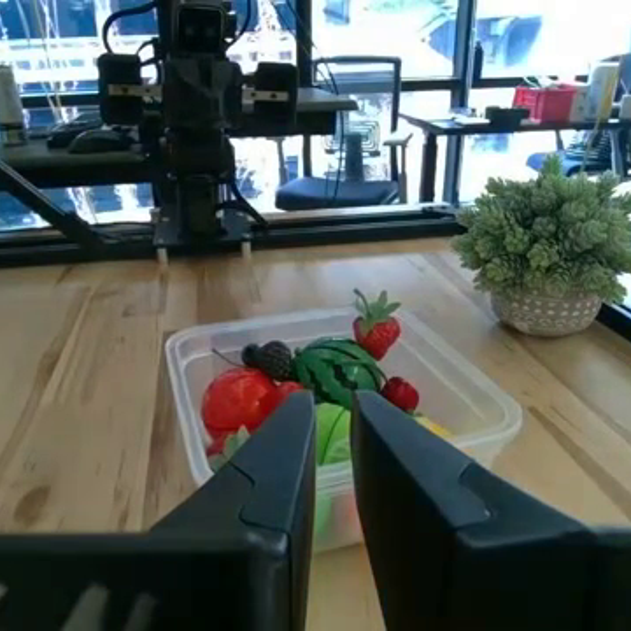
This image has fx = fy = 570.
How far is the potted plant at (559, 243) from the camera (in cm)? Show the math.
Real size ≈ 12.8 cm
Edges: (519, 183), (600, 304)
Size in the image = √((600 - 519)² + (304 - 183)²) = 146 px
Distance = focal length · real size / size in the image = 570 · 12.8 / 146 = 50.0 cm
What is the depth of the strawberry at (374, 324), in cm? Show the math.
Real size ≈ 3.1 cm
Edges: (354, 324), (398, 324)
Size in the image = 398 - 354 = 44 px
Distance = focal length · real size / size in the image = 570 · 3.1 / 44 = 40.2 cm
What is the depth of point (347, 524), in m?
0.30
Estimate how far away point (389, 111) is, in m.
3.10
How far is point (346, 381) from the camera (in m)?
0.37
